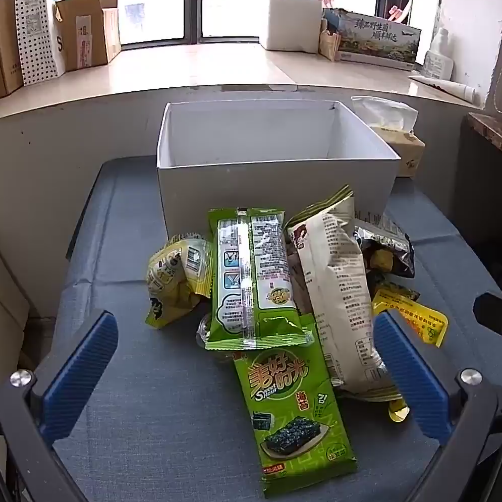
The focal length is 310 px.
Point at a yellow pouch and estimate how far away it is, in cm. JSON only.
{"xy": [179, 271], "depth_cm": 28.2}
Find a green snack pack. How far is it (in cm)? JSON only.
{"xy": [302, 444], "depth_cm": 19.3}
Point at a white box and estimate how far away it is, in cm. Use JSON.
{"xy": [207, 169], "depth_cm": 31.1}
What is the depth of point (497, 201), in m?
0.864
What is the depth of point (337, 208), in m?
0.272
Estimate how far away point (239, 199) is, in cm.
34.2
